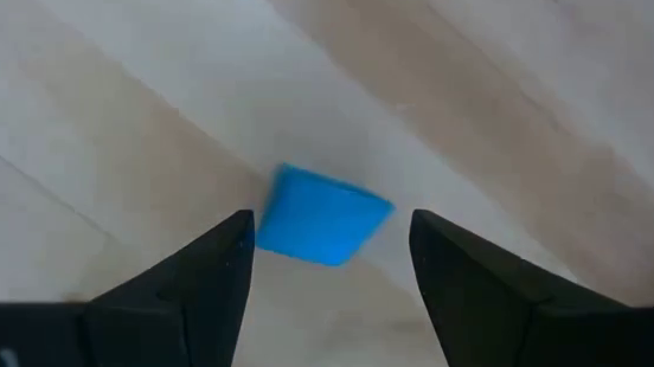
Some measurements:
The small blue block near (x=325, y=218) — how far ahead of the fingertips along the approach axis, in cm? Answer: 1.9 centimeters.
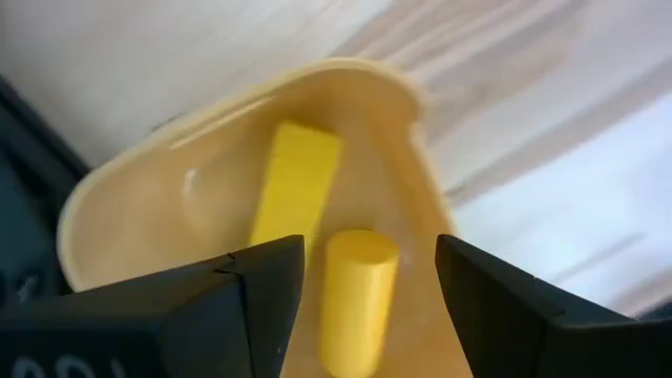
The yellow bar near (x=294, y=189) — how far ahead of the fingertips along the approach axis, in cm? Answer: 3.3 centimeters.
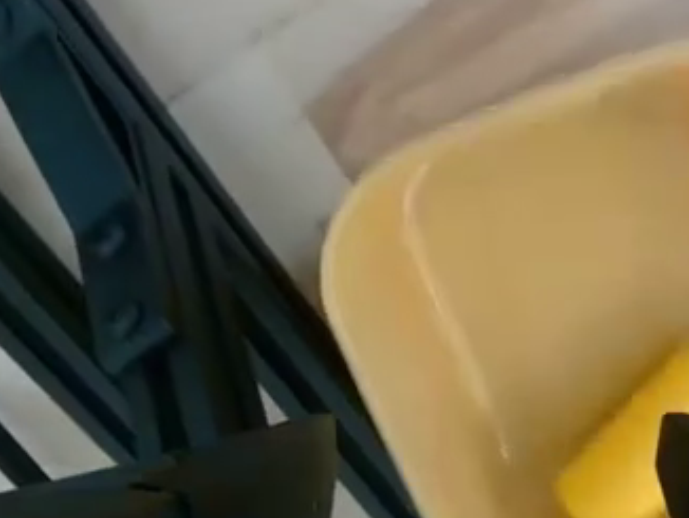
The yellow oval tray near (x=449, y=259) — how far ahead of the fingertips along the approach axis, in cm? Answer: 10.3 centimeters.
